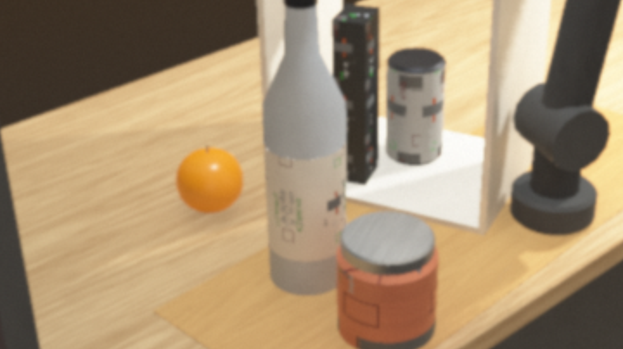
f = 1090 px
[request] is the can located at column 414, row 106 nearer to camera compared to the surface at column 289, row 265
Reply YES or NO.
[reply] NO
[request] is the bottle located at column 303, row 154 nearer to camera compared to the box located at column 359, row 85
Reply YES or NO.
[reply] YES
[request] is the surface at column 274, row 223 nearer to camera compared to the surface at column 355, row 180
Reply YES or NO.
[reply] YES
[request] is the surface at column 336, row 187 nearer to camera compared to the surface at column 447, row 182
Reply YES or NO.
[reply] YES
